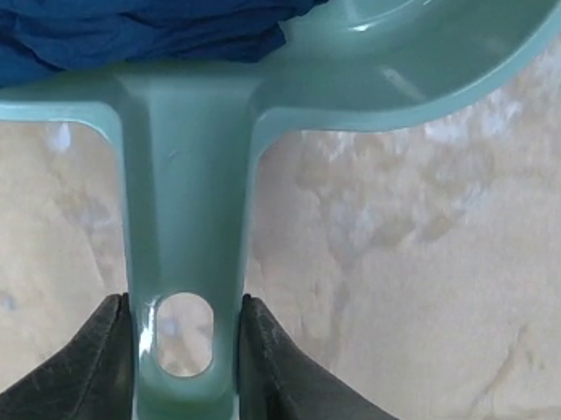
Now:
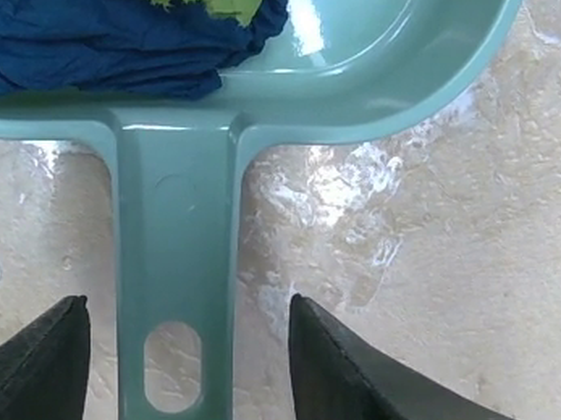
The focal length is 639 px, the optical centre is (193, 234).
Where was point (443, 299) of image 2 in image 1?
[514, 251]
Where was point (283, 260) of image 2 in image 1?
[364, 184]
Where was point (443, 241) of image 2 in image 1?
[535, 196]
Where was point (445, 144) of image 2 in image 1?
out of view
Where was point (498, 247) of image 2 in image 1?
out of view
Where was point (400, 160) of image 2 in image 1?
[520, 107]
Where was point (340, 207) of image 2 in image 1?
[439, 143]
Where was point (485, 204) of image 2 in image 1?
out of view
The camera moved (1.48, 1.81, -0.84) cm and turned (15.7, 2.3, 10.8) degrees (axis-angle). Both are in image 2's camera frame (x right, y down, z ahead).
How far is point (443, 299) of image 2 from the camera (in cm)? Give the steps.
Same point in image 1: (514, 251)
Lens distortion: small
With the camera's turn undone = (514, 251) rotated by (-15.7, -2.3, -10.8) degrees = (506, 368)
Shift in y = 368 − 299 = 69 px
Pixels from centre = 368 − 234 = 134 px
Depth = (focal length × move down − pixels from centre × move ahead) ÷ shift = (639 × 1.81 − 134 × (-0.84)) ÷ 69 = (1156.59 − (-112.56)) ÷ 69 = 1269.15 ÷ 69 = 18.4 cm
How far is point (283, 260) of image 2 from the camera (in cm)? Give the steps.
Same point in image 1: (364, 184)
Lens distortion: small
With the camera's turn undone = (364, 184) rotated by (-15.7, -2.3, -10.8) degrees = (342, 330)
Shift in y = 330 − 260 = 70 px
Pixels from centre = 330 − 234 = 96 px
Depth = (focal length × move down − pixels from centre × move ahead) ÷ shift = (639 × 1.81 − 96 × (-0.84)) ÷ 70 = (1156.59 − (-80.64)) ÷ 70 = 1237.23 ÷ 70 = 17.7 cm
